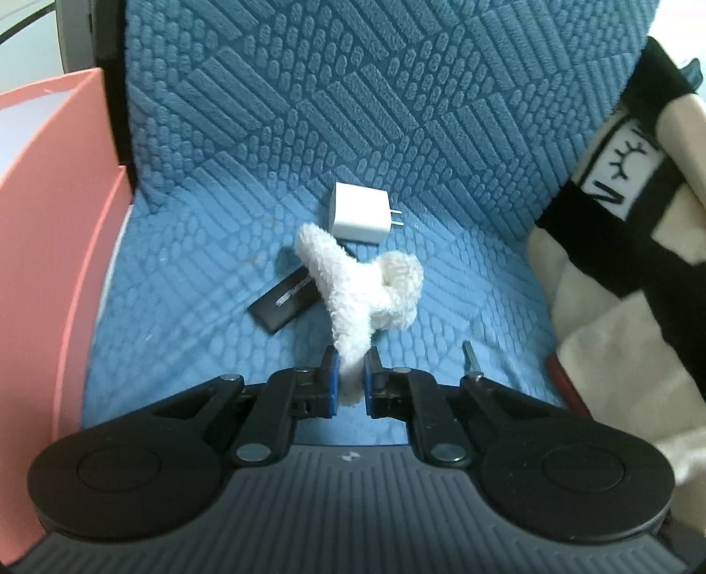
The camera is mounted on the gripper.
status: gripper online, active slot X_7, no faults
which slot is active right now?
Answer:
slot X_7
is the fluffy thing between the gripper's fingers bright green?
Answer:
no, the fluffy thing is white.
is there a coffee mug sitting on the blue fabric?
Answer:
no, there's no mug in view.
From this vantage point, how far off is the blue seat cushion at 185,309? In centimeters, please.
Answer:
Approximately 18.6 centimetres
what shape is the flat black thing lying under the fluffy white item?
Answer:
it's a thin rectangle.
